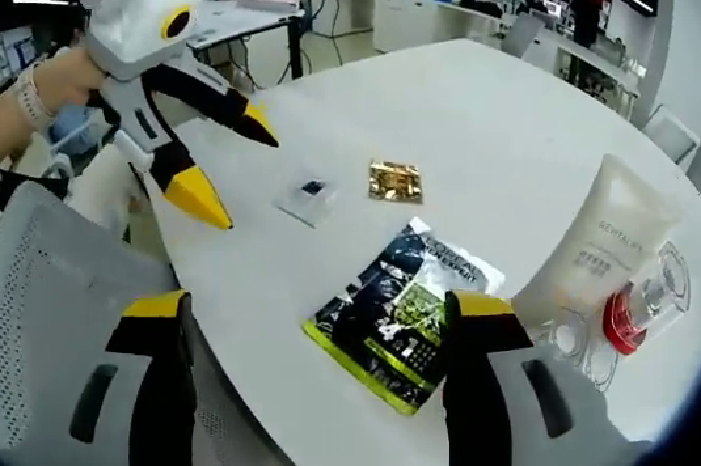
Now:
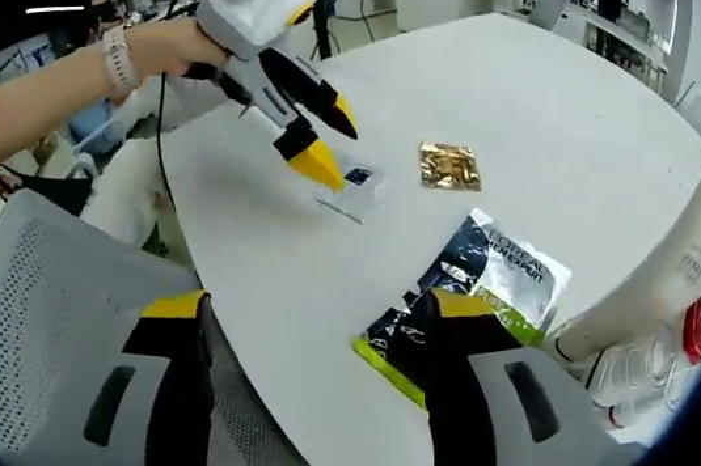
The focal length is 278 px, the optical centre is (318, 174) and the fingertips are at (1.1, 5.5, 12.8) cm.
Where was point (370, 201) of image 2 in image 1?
[322, 209]
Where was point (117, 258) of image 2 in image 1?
[104, 247]
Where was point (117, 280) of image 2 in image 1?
[102, 268]
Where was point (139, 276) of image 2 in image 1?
[120, 265]
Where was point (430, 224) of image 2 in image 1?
[373, 230]
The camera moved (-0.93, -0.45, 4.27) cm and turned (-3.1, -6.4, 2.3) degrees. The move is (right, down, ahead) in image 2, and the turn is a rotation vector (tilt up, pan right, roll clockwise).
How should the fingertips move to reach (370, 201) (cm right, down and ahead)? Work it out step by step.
In image 1: (322, 209)
Lens distortion: small
Without the rotation = (322, 209) rotated by (3.1, 6.4, -2.3) degrees = (354, 193)
Parallax in x = 354 − 370 = -16 px
Pixels from centre = 354 − 318 = 36 px
Depth = (focal length × move right − pixels from centre × move ahead) ÷ parallax = (278 × (-0.93) − 36 × 4.27) ÷ (-16) = (-258.54 − 153.72) ÷ (-16) = -412.26 ÷ (-16) = 25.8 cm
Right of the camera = (x − centre x) × depth ÷ focal length = (370 − 318) × 25.8 ÷ 278 = 4.8 cm
Down from the camera = (y − centre y) × depth ÷ focal length = (201 − 174) × 25.8 ÷ 278 = 2.5 cm
Offset = (right, down, depth) − fingertips = (4.8, 2.5, 25.8) − (1.1, 5.5, 12.8) = (3.7, -3.0, 13.0) cm
Between the fingers? no
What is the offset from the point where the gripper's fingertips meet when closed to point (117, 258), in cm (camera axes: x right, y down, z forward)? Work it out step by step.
In image 1: (104, 247)
Lens distortion: too large to triangulate
Depth by eye ≈ 16.3 cm
Right of the camera ≈ -15.3 cm
Down from the camera ≈ 6.4 cm
Offset = (right, down, depth) − fingertips = (-15.3, 6.4, 16.3) − (1.1, 5.5, 12.8) = (-16.4, 0.9, 3.5) cm
Between the fingers? no
